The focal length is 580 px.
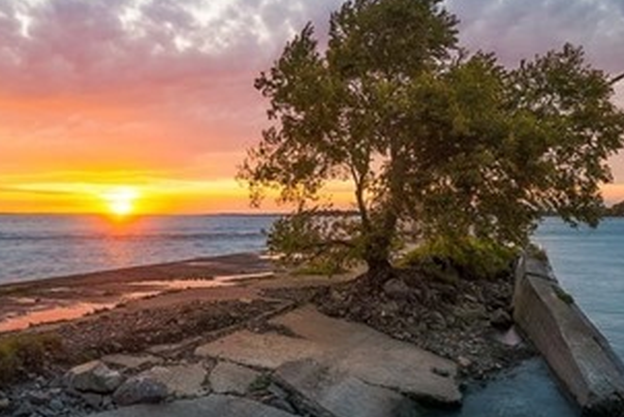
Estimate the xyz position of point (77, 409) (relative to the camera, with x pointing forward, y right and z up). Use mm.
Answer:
(10891, -4173, -3491)

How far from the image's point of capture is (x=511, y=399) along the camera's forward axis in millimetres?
15247

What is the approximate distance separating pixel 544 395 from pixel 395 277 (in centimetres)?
847

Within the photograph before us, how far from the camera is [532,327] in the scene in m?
20.7

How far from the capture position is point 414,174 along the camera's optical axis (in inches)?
805

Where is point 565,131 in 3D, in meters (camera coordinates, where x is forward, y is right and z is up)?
(21.37, 9.15, 2.91)

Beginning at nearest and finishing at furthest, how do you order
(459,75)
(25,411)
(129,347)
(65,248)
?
(25,411) < (129,347) < (459,75) < (65,248)

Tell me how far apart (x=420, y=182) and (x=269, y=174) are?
5580 millimetres

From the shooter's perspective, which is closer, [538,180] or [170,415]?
[170,415]

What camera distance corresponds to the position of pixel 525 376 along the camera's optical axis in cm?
1706

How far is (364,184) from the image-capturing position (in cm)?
2142

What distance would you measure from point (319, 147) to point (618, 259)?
56713 millimetres

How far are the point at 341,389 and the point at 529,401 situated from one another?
15.9 ft

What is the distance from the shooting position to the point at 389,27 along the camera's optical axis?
2179 centimetres

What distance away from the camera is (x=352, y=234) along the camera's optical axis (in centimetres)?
2205

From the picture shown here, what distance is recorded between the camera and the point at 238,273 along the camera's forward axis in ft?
148

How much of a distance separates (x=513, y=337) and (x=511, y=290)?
9.03m

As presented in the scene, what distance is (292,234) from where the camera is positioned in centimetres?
2060

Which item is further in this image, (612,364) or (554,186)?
(554,186)

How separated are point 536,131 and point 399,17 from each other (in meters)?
6.70

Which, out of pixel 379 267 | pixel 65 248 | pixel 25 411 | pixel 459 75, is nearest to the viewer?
pixel 25 411

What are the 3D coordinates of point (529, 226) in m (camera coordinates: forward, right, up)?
(20.50, 7.38, -0.46)

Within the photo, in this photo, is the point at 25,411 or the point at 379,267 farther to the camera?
the point at 379,267
